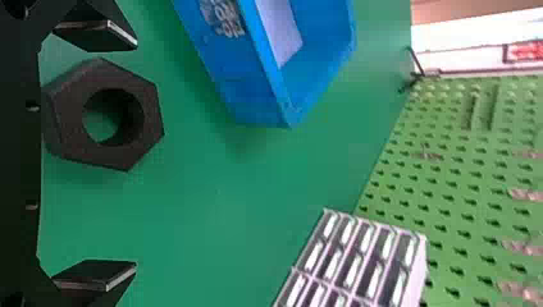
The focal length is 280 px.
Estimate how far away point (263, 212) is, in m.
0.49
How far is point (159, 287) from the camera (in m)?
0.34
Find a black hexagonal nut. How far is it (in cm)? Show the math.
Pixel: (100, 79)
Endpoints: (94, 163), (113, 64)
Apparent size = √((113 − 94)² + (163 − 64)²) = 101 px
Physical size ≈ 8.4 cm
Depth = focal length × physical size / apparent size = 280 × 8.4 / 101 = 23.3 cm
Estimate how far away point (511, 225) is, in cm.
63.1
